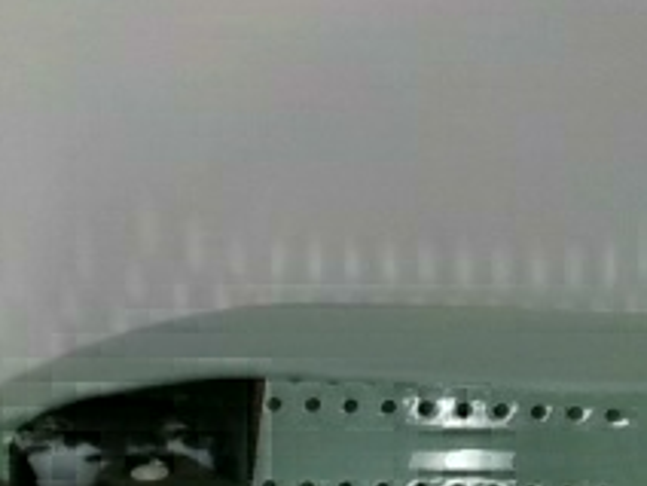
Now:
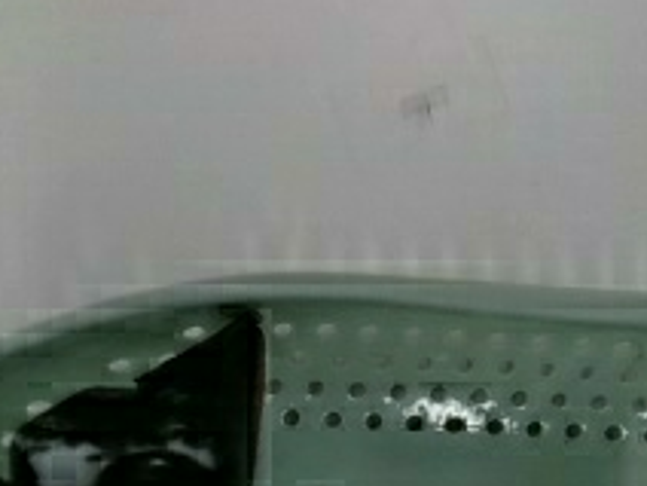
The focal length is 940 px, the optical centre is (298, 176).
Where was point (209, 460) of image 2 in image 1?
on the gripper
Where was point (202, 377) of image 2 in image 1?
on the gripper
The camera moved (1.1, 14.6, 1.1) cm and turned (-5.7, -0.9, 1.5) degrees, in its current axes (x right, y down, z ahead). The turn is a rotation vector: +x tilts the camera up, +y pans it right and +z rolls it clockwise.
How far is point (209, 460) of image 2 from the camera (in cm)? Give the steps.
Match in image 1: it moves with the camera, so can't triangulate
Depth ≈ 11.0 cm
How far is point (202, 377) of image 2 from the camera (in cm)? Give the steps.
Match in image 1: it moves with the camera, so can't triangulate
Depth ≈ 12.8 cm
